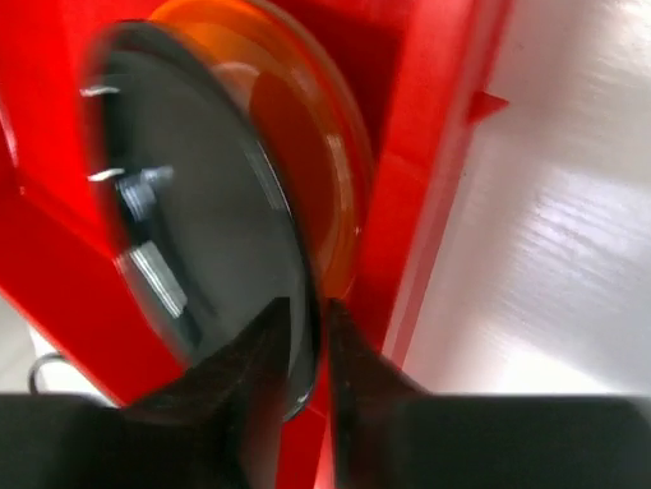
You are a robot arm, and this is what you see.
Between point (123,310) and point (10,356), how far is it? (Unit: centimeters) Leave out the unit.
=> 37.3
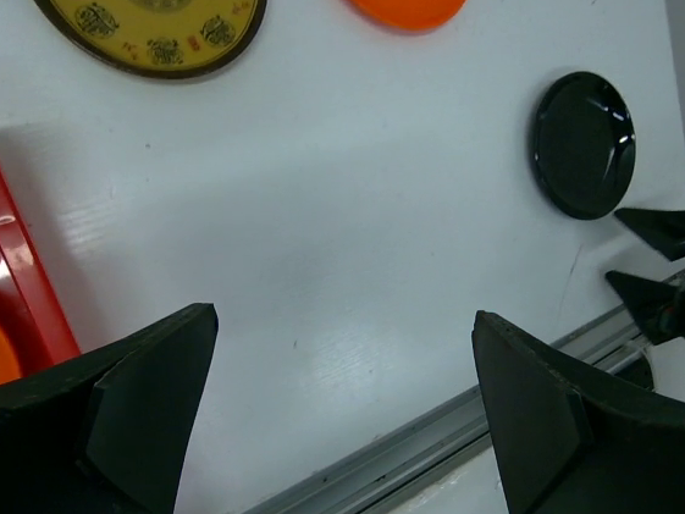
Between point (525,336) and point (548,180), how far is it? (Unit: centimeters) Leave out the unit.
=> 39.1
